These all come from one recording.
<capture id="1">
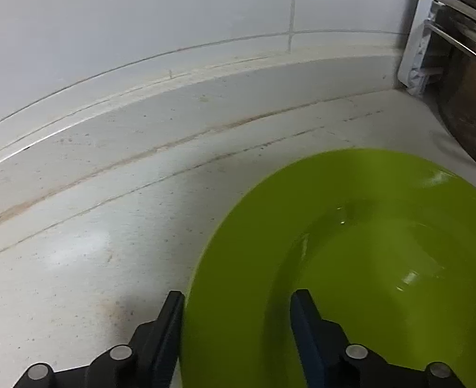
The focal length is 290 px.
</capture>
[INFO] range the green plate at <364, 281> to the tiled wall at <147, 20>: 0.18 meters
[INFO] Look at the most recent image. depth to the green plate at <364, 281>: 0.13 meters
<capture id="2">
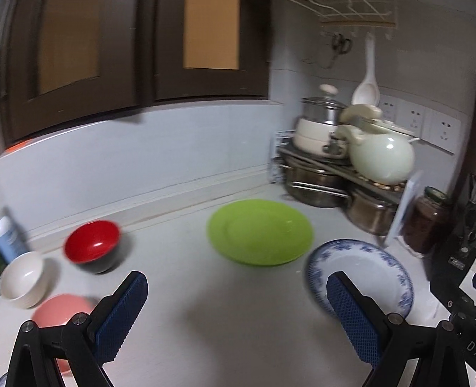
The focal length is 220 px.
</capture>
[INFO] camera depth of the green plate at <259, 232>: 0.44 meters
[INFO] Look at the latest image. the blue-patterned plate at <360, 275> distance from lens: 0.33 meters
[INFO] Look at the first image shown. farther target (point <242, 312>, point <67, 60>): Point <67, 60>
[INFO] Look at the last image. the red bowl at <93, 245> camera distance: 0.35 meters
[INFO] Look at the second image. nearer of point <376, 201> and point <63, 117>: Point <63, 117>
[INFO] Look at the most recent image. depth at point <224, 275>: 0.34 meters
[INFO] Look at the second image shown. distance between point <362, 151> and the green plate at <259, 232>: 0.27 meters
